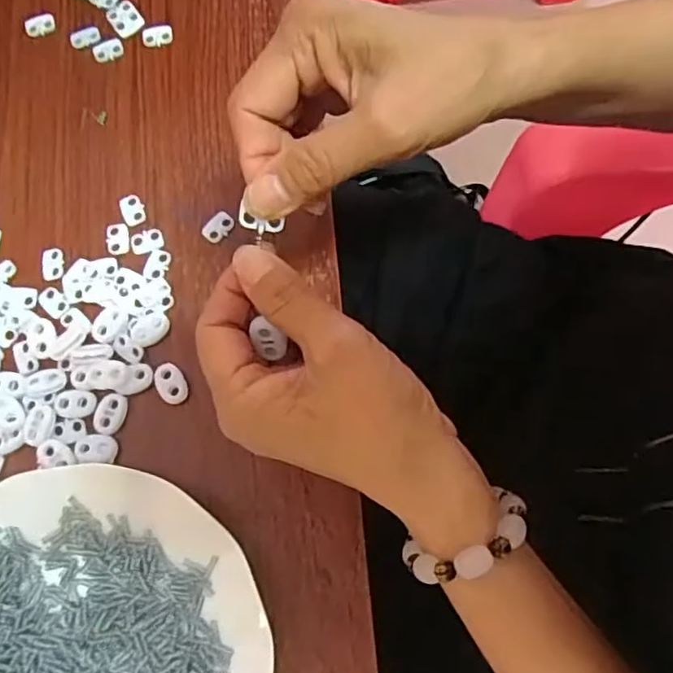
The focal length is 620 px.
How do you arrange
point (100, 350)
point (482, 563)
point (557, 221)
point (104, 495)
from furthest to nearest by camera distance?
1. point (557, 221)
2. point (100, 350)
3. point (104, 495)
4. point (482, 563)

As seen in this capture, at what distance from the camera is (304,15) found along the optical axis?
8.95 inches

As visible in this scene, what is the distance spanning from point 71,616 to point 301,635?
0.376 ft

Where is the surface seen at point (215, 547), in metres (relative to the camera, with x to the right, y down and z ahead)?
(-0.059, 0.103, 0.298)

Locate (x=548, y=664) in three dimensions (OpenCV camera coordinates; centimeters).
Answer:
(8.0, 12.4, 23.3)

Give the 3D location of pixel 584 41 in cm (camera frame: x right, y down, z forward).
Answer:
(10.2, -12.2, 26.2)

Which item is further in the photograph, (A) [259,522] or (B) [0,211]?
(B) [0,211]

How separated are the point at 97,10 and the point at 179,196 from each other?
143 mm

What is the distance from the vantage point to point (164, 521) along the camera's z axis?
303 mm

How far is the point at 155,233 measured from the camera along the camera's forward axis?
360 millimetres

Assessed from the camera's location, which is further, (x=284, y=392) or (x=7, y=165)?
(x=7, y=165)

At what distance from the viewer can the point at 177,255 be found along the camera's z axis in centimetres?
35.7

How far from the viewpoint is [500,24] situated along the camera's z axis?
24.3 cm

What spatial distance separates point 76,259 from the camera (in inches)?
13.98

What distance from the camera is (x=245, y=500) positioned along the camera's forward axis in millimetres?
324

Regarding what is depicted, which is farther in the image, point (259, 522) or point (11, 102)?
point (11, 102)

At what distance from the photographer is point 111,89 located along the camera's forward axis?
38.7cm

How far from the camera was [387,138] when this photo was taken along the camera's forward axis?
229mm

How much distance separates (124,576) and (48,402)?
102 millimetres

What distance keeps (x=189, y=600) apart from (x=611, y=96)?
0.31m

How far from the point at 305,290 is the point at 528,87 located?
0.399ft

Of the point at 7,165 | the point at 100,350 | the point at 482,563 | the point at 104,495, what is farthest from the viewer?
the point at 7,165
